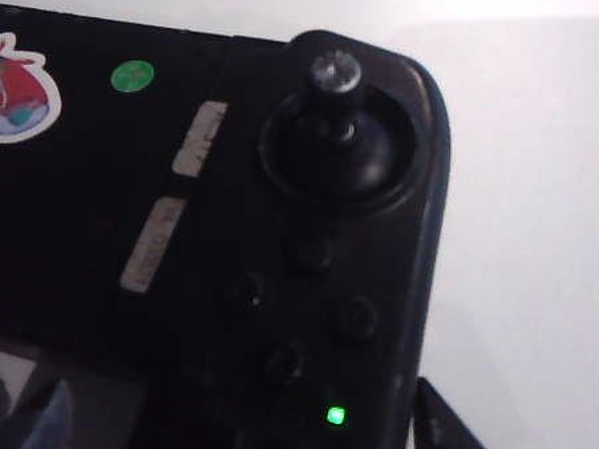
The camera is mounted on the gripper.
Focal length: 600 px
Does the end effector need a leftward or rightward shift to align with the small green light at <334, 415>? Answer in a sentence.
To line up with the small green light at <334, 415>, the gripper must shift right.
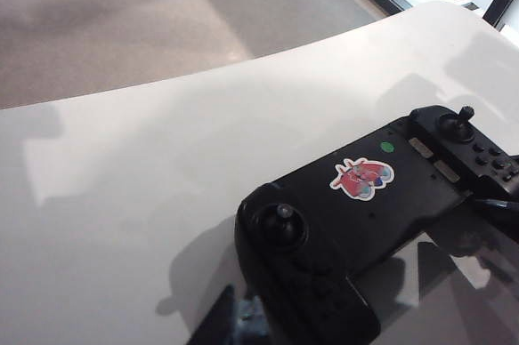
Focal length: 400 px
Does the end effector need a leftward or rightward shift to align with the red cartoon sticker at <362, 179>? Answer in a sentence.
To line up with the red cartoon sticker at <362, 179>, the gripper must shift right.
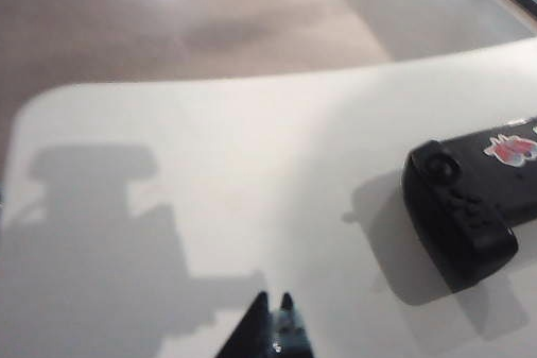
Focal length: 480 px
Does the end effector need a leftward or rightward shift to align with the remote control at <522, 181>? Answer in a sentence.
To line up with the remote control at <522, 181>, the gripper must shift right.
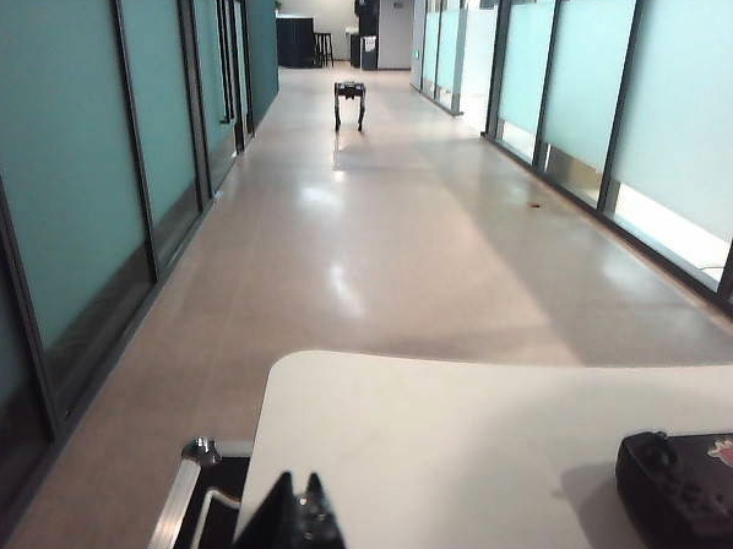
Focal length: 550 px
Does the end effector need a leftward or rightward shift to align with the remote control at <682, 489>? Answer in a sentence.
To line up with the remote control at <682, 489>, the gripper must shift right.
